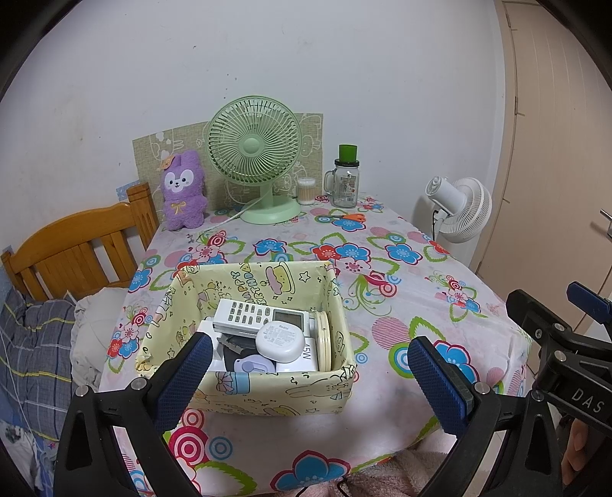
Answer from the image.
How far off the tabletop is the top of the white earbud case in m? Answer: Roughly 0.058m.
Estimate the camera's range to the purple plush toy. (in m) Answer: Roughly 0.554m.
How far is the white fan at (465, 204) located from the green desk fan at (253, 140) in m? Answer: Roughly 0.782m.
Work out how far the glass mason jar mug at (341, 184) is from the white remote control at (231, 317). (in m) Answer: Roughly 0.514m.
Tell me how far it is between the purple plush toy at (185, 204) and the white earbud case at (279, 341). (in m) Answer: Roughly 0.501m.
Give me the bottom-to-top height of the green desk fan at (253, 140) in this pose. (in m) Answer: Roughly 0.301m.
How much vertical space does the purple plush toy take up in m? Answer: Roughly 0.184m.
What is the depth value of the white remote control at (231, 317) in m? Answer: Roughly 0.271m.
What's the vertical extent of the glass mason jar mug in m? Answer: Roughly 0.129m.
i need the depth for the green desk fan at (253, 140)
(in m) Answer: Roughly 0.429m.
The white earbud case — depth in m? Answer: Roughly 0.235m.
